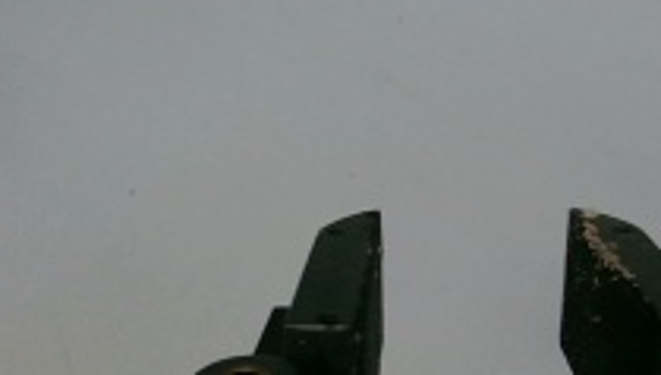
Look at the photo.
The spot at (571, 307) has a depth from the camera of 9.7 cm.
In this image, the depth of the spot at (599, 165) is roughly 22.6 cm.
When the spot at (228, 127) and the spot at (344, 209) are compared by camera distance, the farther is the spot at (228, 127).
